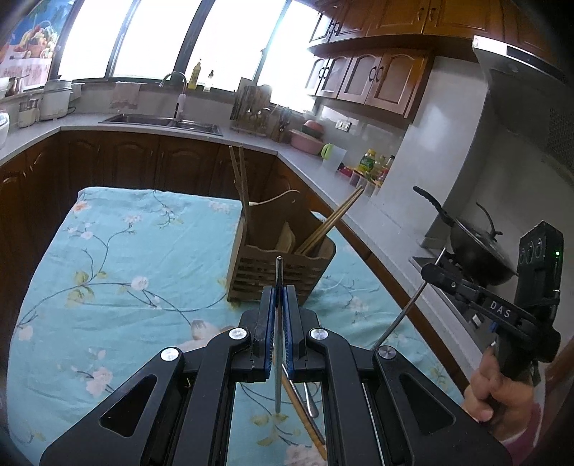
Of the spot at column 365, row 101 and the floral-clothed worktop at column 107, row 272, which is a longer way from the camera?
The spot at column 365, row 101
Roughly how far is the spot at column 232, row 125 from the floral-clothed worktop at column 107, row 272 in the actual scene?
Around 146 cm
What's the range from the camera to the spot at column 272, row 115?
Around 149 cm
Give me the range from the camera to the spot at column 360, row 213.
Around 80 cm
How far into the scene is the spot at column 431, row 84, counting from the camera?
Around 64 cm
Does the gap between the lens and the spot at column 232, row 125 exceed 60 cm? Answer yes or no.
Yes
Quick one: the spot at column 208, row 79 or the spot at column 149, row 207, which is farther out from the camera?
The spot at column 208, row 79
